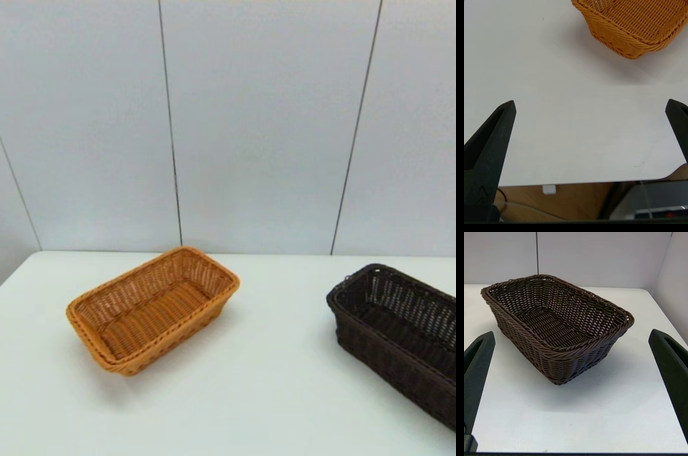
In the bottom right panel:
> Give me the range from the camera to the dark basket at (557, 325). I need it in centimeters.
Around 44.6 cm.
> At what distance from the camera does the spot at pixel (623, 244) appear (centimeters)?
The camera is 58.1 cm from the spot at pixel (623, 244).
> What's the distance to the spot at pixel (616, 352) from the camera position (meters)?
Estimated at 0.398 m.
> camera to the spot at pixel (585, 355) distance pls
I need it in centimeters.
The camera is 28.1 cm from the spot at pixel (585, 355).
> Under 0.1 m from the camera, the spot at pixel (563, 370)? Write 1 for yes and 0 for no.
0
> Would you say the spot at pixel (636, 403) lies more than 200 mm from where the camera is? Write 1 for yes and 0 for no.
1
